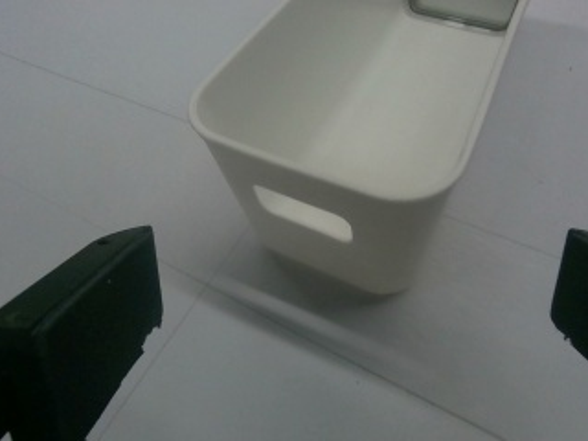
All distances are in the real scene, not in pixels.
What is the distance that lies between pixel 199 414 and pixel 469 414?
0.387 feet

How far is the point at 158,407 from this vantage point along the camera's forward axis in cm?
18.6

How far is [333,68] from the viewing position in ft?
0.80

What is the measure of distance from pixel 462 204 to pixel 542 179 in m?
0.05

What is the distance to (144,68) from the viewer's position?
0.32 metres

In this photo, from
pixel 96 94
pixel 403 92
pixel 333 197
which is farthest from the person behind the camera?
pixel 96 94

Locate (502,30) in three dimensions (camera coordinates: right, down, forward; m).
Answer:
(0.154, -0.140, 0.284)

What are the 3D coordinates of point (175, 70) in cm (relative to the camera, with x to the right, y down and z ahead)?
(-9.2, -11.7, 31.6)

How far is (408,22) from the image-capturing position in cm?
30.4

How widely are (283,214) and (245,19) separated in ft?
0.81

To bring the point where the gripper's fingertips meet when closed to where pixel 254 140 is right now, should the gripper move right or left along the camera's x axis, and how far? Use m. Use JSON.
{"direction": "left", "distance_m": 0.034}

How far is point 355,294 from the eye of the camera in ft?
0.66

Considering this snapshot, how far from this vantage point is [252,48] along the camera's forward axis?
165 mm

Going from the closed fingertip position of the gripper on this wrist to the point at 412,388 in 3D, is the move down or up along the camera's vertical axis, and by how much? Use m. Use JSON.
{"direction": "down", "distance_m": 0.068}

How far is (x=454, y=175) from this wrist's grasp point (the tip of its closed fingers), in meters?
0.04

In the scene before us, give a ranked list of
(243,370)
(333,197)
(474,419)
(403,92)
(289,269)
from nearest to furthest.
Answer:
(333,197), (474,419), (243,370), (289,269), (403,92)

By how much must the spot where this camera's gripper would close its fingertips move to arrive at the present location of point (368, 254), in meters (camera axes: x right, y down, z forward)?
(0.014, 0.007, 0.043)

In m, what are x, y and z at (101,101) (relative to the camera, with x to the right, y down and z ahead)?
(-0.143, -0.089, 0.306)

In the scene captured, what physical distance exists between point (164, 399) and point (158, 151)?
0.512 feet

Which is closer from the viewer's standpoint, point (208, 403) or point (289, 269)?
point (208, 403)

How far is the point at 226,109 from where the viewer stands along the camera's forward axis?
0.17m

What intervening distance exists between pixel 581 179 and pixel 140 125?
0.28 m

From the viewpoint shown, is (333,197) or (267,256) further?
(267,256)

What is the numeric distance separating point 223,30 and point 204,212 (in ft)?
0.60

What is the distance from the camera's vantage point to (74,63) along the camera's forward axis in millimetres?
338

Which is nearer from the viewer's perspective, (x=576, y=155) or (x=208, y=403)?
(x=208, y=403)

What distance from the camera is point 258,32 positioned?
16.4 cm
